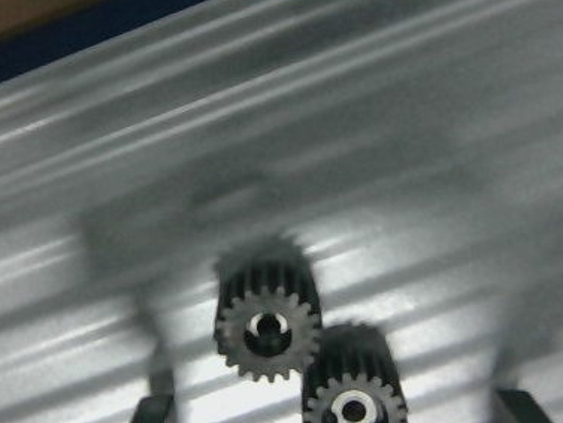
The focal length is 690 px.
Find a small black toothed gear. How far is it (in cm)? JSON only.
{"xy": [353, 396], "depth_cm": 14.3}
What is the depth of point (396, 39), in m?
0.134
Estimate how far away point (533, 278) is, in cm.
14.5
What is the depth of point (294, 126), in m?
0.138
